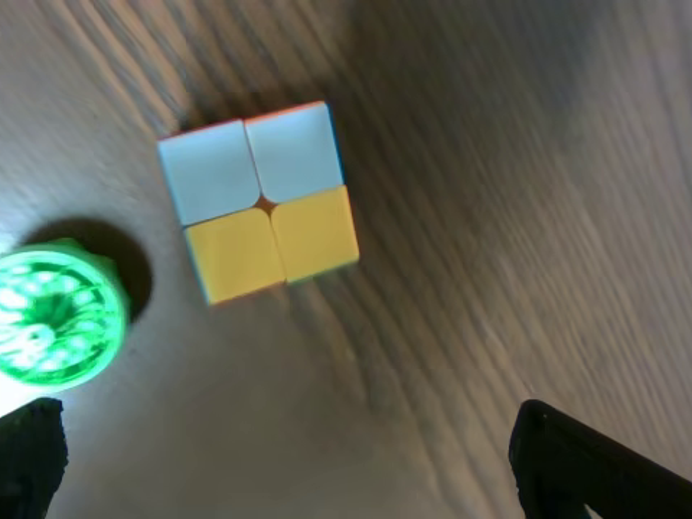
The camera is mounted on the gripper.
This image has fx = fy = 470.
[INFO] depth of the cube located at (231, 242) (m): 0.13
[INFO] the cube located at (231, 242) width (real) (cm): 2
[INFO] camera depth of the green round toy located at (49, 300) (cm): 15
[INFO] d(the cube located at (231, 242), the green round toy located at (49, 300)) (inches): 3
